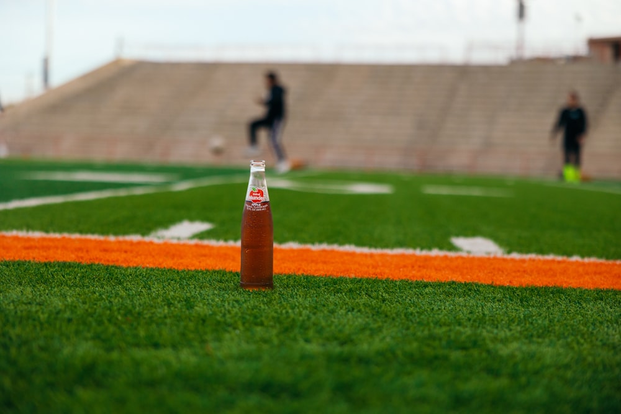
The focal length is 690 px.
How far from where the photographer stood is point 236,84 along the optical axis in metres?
33.1

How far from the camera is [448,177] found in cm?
1862

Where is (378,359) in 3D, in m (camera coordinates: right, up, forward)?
(0.19, -0.42, 1.90)

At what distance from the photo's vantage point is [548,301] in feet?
9.25

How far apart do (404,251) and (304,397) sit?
2.71 m

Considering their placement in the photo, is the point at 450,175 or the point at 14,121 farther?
the point at 14,121

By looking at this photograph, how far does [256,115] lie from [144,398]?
28.5m

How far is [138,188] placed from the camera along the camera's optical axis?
9164 millimetres

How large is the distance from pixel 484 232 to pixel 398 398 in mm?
4110

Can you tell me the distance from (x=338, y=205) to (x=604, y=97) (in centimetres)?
2371

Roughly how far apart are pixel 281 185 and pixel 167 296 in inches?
313

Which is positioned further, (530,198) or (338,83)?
(338,83)

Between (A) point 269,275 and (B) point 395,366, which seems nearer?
(B) point 395,366

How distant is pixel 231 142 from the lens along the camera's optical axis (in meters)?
27.6

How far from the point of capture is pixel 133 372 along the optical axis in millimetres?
1733

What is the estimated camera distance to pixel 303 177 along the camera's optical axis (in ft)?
45.4

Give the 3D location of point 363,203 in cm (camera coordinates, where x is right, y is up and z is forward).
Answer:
(62, 4, 798)

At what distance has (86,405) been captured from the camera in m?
1.53

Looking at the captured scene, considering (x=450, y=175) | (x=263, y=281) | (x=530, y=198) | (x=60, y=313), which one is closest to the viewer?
(x=60, y=313)

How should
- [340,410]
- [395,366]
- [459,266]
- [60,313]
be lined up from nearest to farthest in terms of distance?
[340,410], [395,366], [60,313], [459,266]

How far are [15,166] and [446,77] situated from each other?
21.3 metres

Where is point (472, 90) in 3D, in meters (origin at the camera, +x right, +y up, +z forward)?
(7.07, 5.07, 29.94)

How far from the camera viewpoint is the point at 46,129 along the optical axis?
2998 cm
